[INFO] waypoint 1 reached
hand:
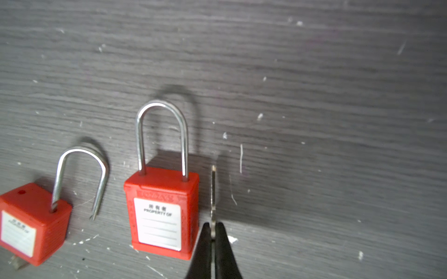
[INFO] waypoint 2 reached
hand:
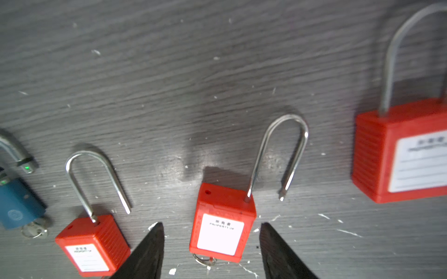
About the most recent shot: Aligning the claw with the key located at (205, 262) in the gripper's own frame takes 0.3 inches to the left and 3.0 inches down.
